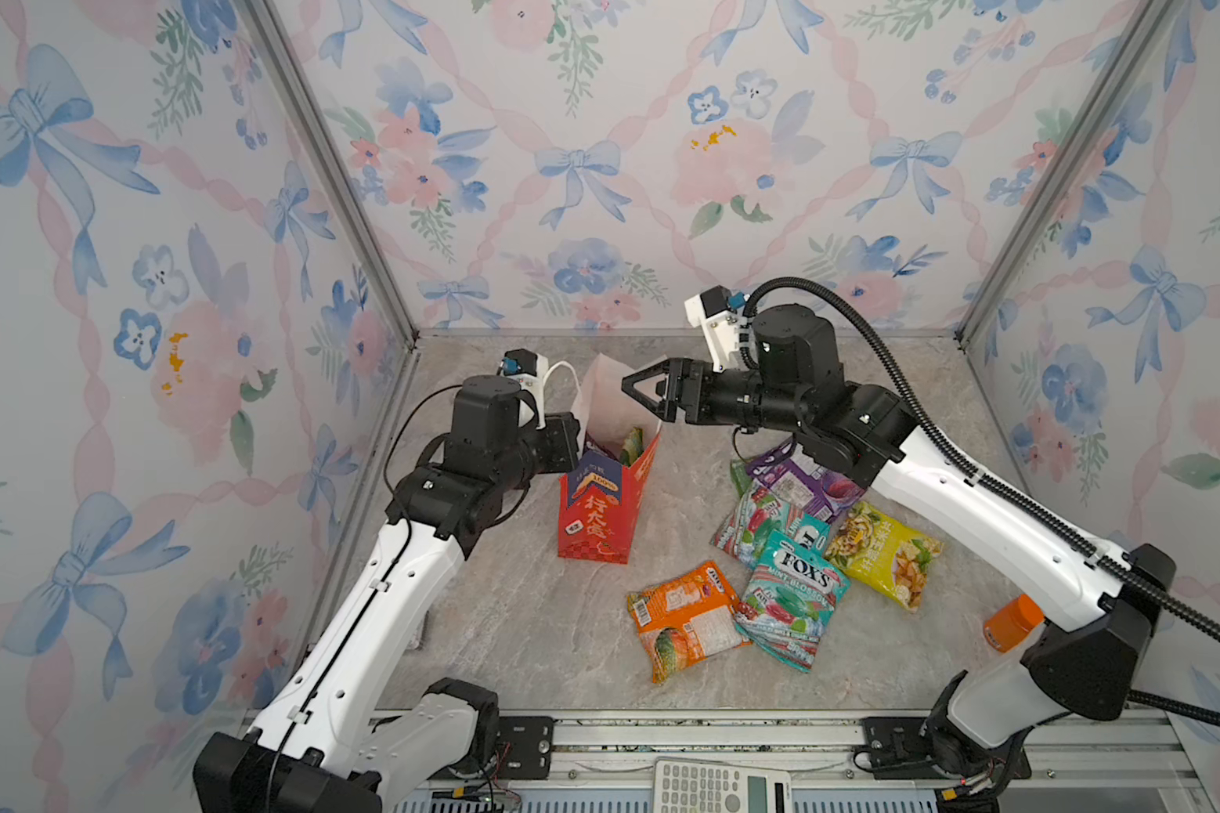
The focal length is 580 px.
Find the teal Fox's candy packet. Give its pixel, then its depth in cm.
(793, 591), 85.2 cm
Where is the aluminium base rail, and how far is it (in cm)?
(574, 769), 74.0 cm
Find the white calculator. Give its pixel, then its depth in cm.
(691, 798), 71.1 cm
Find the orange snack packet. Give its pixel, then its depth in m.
(694, 616), 0.840 m
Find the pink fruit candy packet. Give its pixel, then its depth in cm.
(752, 511), 93.4 cm
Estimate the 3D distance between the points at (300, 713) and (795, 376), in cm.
45.5
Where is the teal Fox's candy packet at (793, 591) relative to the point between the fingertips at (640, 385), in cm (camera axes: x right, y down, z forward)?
21.8, 29.8, 18.0
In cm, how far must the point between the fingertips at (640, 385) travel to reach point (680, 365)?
10.0
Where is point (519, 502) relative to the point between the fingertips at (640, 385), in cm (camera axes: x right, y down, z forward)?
-13.9, 13.4, -0.3
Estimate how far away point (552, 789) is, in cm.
73.0
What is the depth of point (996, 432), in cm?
112.5
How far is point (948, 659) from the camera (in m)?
0.83
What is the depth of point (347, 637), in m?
0.43
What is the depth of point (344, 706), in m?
0.41
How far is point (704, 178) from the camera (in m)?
1.00
